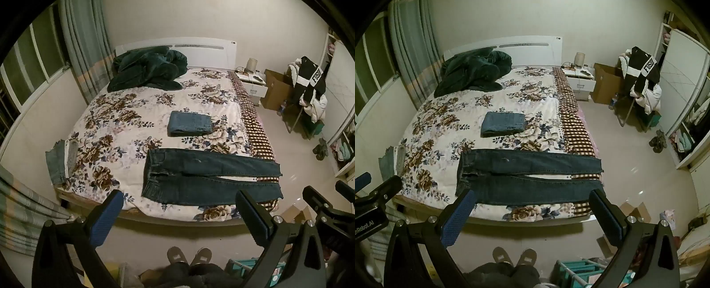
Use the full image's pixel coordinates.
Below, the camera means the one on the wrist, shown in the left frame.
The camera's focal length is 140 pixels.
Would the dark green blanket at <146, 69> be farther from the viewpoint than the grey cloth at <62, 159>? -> Yes
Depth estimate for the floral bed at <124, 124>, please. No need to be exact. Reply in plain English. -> The depth is 120 cm.
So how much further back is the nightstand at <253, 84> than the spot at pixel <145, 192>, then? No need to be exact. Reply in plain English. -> Around 91 cm, I think.
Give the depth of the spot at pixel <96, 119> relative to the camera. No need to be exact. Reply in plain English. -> 130 cm or so.
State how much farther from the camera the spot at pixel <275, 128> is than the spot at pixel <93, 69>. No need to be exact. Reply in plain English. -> Something like 30 cm.
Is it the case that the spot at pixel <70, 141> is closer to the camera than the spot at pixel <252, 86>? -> Yes
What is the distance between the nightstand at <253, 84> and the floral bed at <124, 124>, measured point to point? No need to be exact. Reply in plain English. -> About 198 cm, straight-line.
